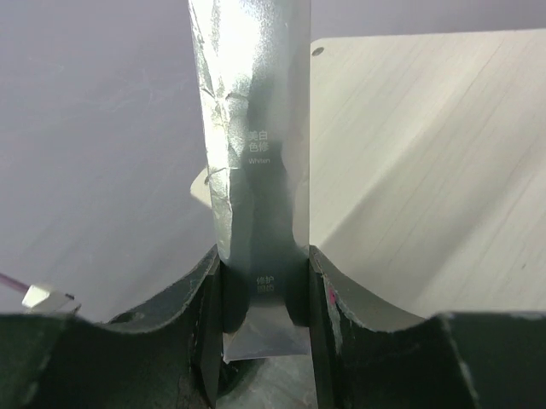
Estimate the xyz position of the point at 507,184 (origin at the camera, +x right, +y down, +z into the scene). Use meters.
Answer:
(0.112, -0.010, 0.157)

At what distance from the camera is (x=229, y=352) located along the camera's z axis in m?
0.125

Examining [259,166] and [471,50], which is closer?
[259,166]

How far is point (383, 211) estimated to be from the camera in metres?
0.183

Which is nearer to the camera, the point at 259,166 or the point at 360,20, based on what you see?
the point at 259,166

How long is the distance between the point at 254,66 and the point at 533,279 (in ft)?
0.441

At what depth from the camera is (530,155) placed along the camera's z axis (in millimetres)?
158

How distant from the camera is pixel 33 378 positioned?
0.102 ft

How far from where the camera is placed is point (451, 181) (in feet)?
0.564

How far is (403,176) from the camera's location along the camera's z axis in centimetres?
18.8

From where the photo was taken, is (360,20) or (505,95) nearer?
(505,95)

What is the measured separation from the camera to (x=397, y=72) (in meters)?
0.239

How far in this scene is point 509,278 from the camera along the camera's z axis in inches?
5.35

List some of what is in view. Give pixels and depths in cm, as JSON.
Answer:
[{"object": "carton", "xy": [252, 128], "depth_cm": 10.7}]

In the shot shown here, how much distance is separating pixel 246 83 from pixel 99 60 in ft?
1.641

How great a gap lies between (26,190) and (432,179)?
0.573 metres

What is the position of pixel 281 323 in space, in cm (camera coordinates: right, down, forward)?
(0.4, 4.4, 12.4)

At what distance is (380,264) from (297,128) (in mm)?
93
